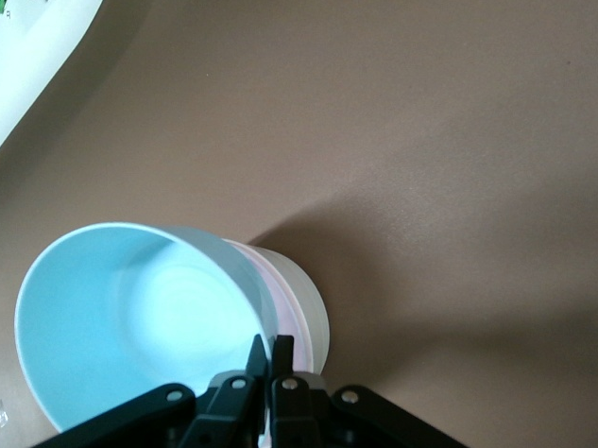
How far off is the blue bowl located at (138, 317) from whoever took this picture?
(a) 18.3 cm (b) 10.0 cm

a

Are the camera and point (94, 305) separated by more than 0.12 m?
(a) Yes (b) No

a

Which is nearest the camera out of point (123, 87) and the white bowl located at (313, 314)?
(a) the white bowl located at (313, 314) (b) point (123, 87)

a

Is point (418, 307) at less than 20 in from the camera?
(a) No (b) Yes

b

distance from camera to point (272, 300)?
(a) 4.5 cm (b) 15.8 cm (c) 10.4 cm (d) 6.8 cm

b

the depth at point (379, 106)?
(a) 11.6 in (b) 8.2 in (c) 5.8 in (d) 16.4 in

b

